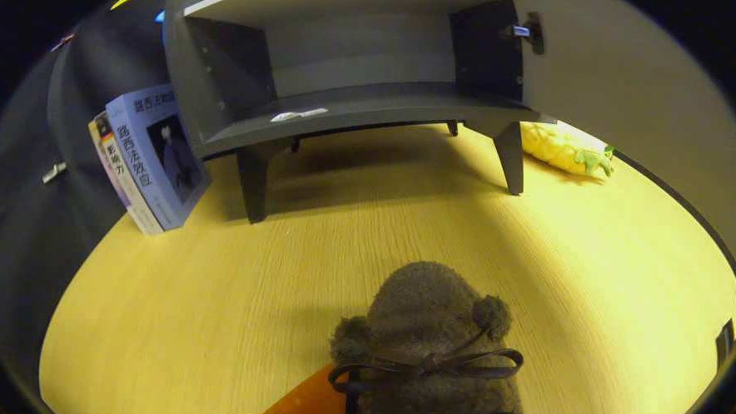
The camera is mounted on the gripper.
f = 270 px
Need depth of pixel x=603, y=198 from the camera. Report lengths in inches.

11.7 in.

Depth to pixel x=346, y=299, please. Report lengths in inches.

8.4 in.

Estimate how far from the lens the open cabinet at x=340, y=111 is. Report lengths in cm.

24.6 cm.

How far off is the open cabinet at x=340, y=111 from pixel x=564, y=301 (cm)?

28.1 cm.

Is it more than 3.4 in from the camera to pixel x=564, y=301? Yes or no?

Yes.

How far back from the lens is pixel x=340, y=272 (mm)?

243 mm.

